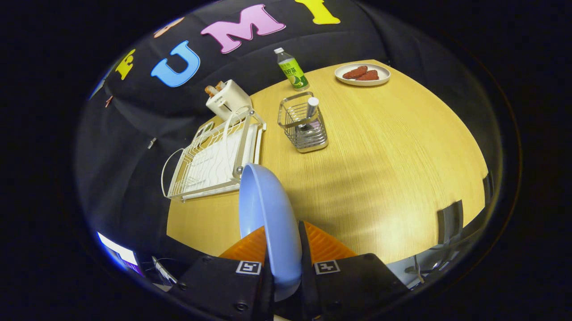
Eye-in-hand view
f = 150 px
Question: Estimate the camera's range to the square black-and-white marker at (248,267). Round it.
Answer: Roughly 2 inches

Question: Along the viewing direction, how far away is the wooden table at (380,178)? Round it.
Answer: Roughly 8 inches

Question: Give an estimate of the distance between the white dish rack at (214,160) and the white toaster at (228,100). Round it.
Answer: Roughly 10 inches

Question: Depth of the bottle at (291,69) from the viewer? Round it.
Answer: Roughly 14 inches

